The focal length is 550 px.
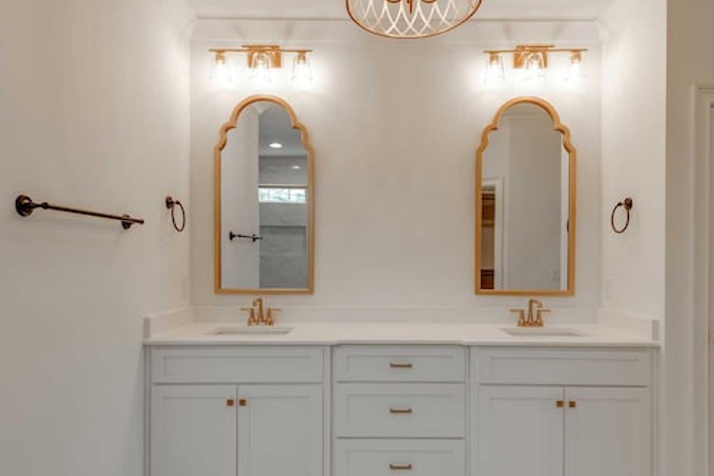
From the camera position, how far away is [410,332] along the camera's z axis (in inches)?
109

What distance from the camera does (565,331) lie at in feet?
9.68

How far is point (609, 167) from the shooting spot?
2997mm

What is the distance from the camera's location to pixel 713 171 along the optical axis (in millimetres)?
2418

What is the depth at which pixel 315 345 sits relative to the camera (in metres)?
2.53

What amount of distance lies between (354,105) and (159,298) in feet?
4.90

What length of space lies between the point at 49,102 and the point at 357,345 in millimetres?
1548

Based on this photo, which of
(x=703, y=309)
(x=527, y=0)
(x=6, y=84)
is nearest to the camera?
(x=6, y=84)

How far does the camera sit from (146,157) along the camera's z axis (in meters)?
2.58

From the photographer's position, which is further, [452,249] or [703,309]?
[452,249]

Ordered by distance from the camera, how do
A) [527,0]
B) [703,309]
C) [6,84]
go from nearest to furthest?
[6,84] < [703,309] < [527,0]

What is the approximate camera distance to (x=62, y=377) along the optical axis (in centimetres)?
187

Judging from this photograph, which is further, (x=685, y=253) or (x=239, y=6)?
(x=239, y=6)

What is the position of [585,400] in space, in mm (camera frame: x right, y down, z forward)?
(1054, 752, 2465)

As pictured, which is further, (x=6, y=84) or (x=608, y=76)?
(x=608, y=76)

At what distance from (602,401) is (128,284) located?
2.19 meters

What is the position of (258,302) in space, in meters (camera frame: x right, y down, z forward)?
(-0.55, 0.36, 3.05)

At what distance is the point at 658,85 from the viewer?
2494 mm

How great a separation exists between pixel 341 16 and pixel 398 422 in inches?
86.1

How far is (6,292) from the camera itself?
159 cm

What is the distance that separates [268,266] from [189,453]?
1.07 m

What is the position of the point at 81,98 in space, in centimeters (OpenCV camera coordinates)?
(-99, -50, 203)

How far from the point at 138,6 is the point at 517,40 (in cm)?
199
